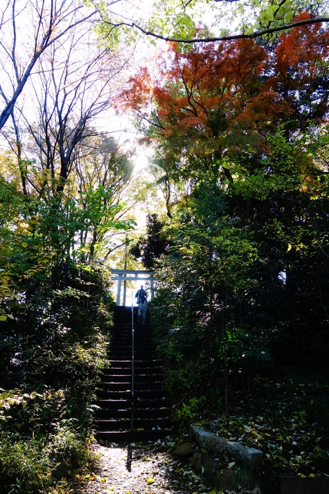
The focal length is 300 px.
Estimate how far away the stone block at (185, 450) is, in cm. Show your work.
Opposite edges: (175, 449), (193, 449)
Actual span ≈ 24.5 cm
Apparent span = 193 − 175 = 18 px
Depth = focal length × actual span ÷ apparent span = 300 × 24.5 ÷ 18 = 408.3 cm
